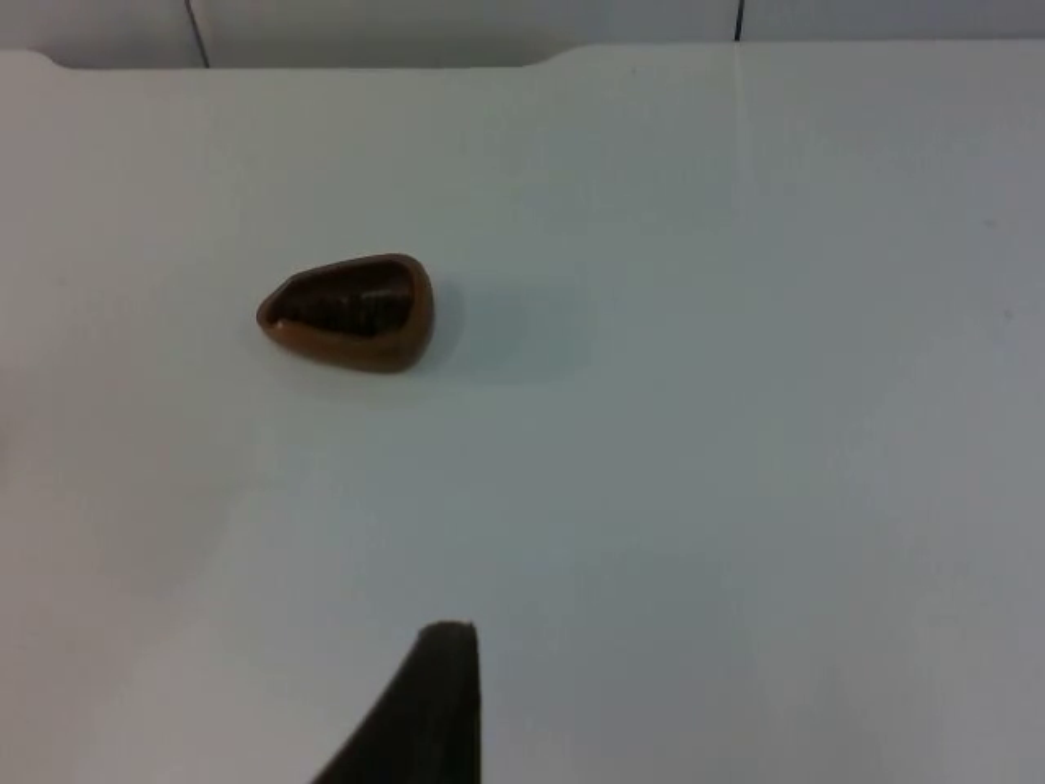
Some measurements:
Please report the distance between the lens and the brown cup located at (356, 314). 53.6 cm
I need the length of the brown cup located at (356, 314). 9.4 cm
